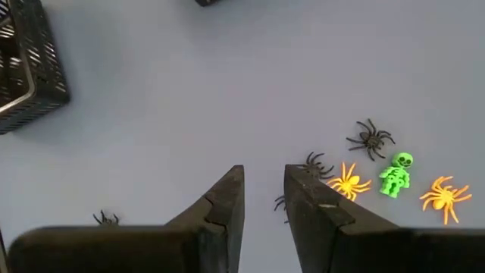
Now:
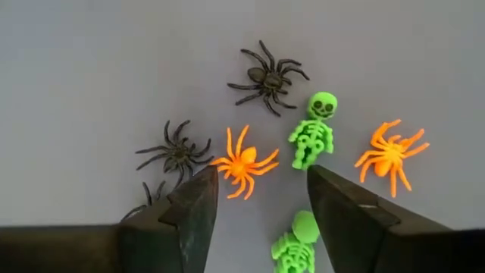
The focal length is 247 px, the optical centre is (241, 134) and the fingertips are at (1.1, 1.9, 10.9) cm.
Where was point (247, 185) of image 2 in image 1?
[351, 197]
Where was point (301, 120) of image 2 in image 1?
[387, 165]
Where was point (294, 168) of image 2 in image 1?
[381, 193]
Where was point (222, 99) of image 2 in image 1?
[341, 145]
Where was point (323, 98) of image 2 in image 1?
[406, 156]
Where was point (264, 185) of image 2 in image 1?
[361, 199]
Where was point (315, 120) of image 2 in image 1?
[399, 167]
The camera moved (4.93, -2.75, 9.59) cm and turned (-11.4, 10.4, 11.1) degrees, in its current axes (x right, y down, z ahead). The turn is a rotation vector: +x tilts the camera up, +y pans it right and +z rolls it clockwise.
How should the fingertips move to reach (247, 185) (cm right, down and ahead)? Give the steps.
Match in image 1: (351, 197)
Lens distortion: small
Without the rotation = (351, 197) rotated by (11.4, -10.4, -11.1) degrees = (304, 128)
Disparity in x = 304 - 247 = 57 px
Pixels from centre = 304 - 241 = 63 px
Depth = (focal length * move right - pixels from centre * move ahead) / disparity = (247 * 4.93 - 63 * 9.59) / 57 = (1217.71 - 604.17) / 57 = 613.54 / 57 = 10.8 cm
Right of the camera = (x - centre x) * depth / focal length = (247 - 241) * 10.8 / 247 = 0.3 cm
Down from the camera = (y - centre y) * depth / focal length = (185 - 134) * 10.8 / 247 = 2.2 cm
From the fingertips = (right, down, depth) - fingertips = (0.3, 2.2, 10.8) - (1.1, 1.9, 10.9) = (-0.8, 0.3, -0.1) cm
Between the fingers? yes
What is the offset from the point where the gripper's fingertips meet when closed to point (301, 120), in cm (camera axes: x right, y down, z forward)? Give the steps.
Match in image 1: (387, 165)
Lens distortion: small, but the point shifts too little to triangulate reliably
Depth ~ 10.9 cm
Right of the camera = (x - centre x) * depth / focal length = (301 - 241) * 10.9 / 247 = 2.6 cm
Down from the camera = (y - centre y) * depth / focal length = (120 - 134) * 10.9 / 247 = -0.6 cm
From the fingertips = (right, down, depth) - fingertips = (2.6, -0.6, 10.9) - (1.1, 1.9, 10.9) = (1.5, -2.5, 0.0) cm
Between the fingers? no
